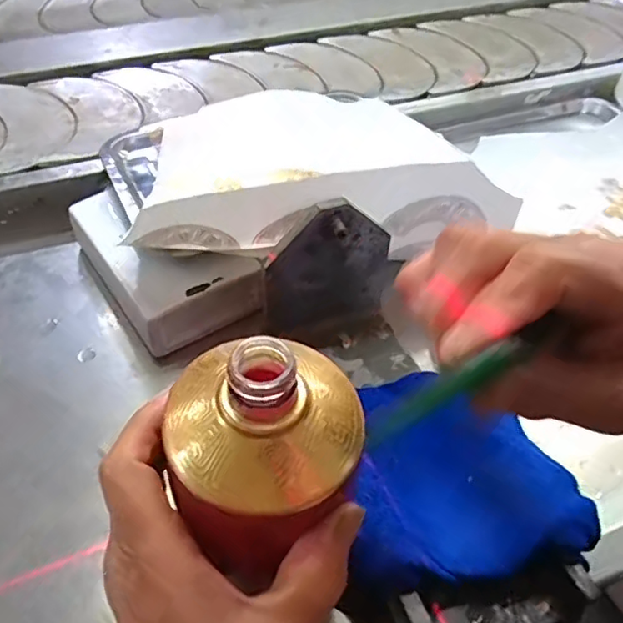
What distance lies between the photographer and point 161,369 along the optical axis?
45.3 centimetres

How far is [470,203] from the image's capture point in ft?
1.388

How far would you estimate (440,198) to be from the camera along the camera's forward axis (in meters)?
0.418

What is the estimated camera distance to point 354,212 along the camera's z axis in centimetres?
40.1

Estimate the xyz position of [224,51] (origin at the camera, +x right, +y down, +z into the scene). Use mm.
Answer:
(-114, -341, 732)

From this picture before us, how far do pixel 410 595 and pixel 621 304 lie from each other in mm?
198

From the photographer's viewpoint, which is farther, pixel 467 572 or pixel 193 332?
pixel 193 332

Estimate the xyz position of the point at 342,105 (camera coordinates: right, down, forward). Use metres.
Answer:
(0.034, -0.230, 0.638)

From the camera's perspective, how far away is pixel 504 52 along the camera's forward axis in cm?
78.6

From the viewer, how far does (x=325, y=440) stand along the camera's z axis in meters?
0.220

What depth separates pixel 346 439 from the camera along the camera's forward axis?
0.224 metres

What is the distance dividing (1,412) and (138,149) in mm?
271

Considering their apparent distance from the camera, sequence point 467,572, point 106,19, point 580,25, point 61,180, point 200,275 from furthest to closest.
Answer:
1. point 580,25
2. point 106,19
3. point 61,180
4. point 200,275
5. point 467,572

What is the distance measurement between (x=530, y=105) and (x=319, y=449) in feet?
2.064

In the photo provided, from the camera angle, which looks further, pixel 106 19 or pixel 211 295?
pixel 106 19

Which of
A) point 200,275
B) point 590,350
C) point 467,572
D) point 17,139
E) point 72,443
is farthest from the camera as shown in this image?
point 17,139

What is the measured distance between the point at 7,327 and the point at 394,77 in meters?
0.535

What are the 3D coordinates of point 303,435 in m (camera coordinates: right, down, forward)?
(-0.003, 0.046, 0.218)

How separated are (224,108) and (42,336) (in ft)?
1.042

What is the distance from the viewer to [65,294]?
0.488m

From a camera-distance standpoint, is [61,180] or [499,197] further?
[61,180]

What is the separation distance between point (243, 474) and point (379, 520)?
14.6 centimetres

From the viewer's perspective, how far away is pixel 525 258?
0.189 meters
